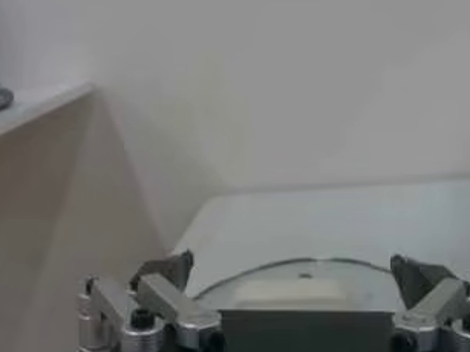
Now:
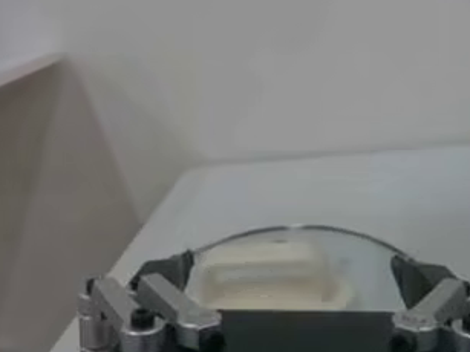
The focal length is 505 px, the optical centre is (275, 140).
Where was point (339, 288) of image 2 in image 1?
hidden
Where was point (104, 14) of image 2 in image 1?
[135, 47]
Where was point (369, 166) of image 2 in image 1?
[391, 197]
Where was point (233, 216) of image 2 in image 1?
[258, 246]
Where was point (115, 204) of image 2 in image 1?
[140, 229]
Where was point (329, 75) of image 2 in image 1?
[352, 108]
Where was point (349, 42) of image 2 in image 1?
[372, 76]
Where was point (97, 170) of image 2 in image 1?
[123, 196]
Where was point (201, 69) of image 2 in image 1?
[226, 101]
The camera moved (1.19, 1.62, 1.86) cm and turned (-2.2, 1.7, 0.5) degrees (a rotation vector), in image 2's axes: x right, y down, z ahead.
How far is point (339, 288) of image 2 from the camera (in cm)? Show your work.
Same point in image 1: hidden, so can't triangulate
Estimated depth ≈ 40.7 cm
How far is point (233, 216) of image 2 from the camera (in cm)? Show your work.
Same point in image 1: (258, 246)
Lens distortion: small
With the camera's turn undone = (258, 246) rotated by (2.2, -1.7, -0.5) degrees = (244, 226)
Parallax in x = 244 - 233 = 11 px
Pixels from centre = 244 - 275 = -31 px
Depth = (focal length × move right - pixels from centre × move ahead) / parallax = (505 × 1.19 - (-31) × 1.86) / 11 = (600.95 - (-57.66)) / 11 = 658.61 / 11 = 59.9 cm
